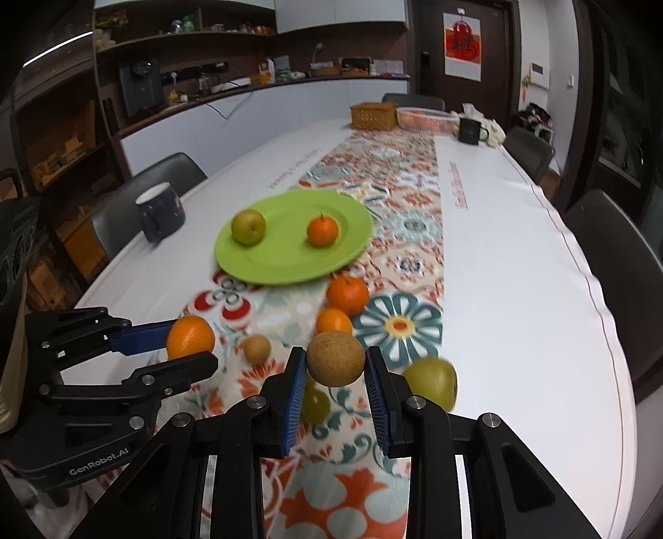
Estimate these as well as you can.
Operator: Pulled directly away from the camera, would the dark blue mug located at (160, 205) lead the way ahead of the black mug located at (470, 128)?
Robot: no
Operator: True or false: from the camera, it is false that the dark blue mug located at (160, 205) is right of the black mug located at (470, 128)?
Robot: true
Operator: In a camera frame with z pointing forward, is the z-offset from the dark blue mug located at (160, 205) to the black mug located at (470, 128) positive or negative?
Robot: positive
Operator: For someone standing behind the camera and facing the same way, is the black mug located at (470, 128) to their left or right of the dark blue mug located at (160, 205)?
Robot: right
